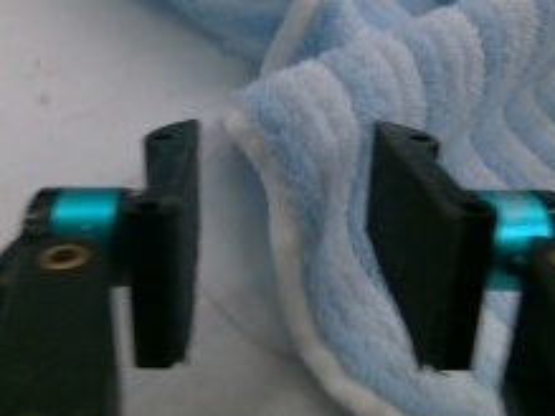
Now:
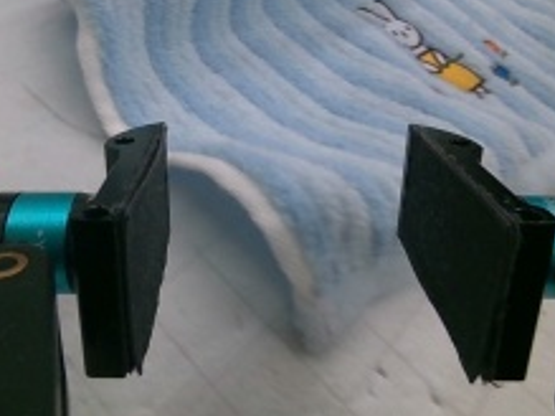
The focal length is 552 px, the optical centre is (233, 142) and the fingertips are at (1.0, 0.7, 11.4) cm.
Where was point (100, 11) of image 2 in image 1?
[306, 197]
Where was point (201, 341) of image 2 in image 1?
out of view
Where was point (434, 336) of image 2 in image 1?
out of view
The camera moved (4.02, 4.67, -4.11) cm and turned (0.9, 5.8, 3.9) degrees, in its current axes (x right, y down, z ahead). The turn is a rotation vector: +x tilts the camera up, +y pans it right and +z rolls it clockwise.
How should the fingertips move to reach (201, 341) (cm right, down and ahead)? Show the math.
Match in image 1: out of view, so can't triangulate
Estimated depth ≈ 12.4 cm
Right of the camera = (x - centre x) * depth / focal length = (201 - 233) * 12.4 / 552 = -0.7 cm
Down from the camera = (y - centre y) * depth / focal length = (341 - 142) * 12.4 / 552 = 4.5 cm
Offset = (right, down, depth) - fingertips = (-0.7, 4.5, 12.4) - (1.0, 0.7, 11.4) = (-1.7, 3.8, 1.0) cm
Between the fingers? no
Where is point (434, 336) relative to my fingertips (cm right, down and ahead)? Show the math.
Match in image 1: out of view, so can't triangulate
Estimated depth ≈ 14.0 cm
Right of the camera = (x - centre x) * depth / focal length = (434 - 233) * 14.0 / 552 = 5.1 cm
Down from the camera = (y - centre y) * depth / focal length = (336 - 142) * 14.0 / 552 = 4.9 cm
Offset = (right, down, depth) - fingertips = (5.1, 4.9, 14.0) - (1.0, 0.7, 11.4) = (4.1, 4.2, 2.6) cm
Between the fingers? no
